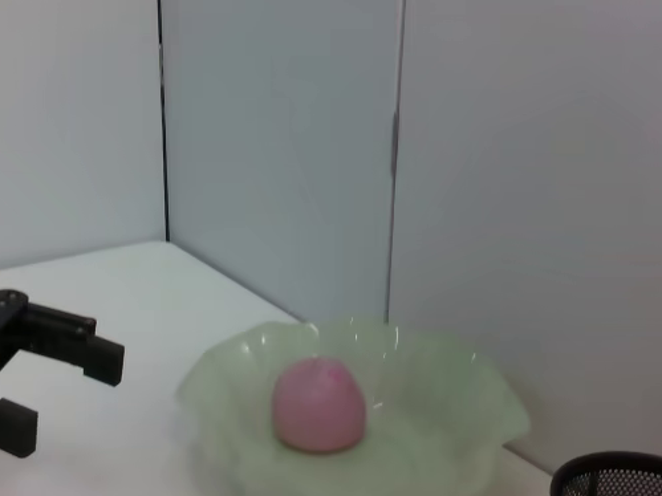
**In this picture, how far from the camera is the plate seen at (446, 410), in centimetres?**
I'd say 54.8 cm.

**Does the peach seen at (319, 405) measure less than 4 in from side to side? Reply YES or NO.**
YES.

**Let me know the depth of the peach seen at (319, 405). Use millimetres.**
Its depth is about 529 mm.

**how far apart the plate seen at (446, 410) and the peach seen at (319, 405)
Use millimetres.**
90 mm or so.

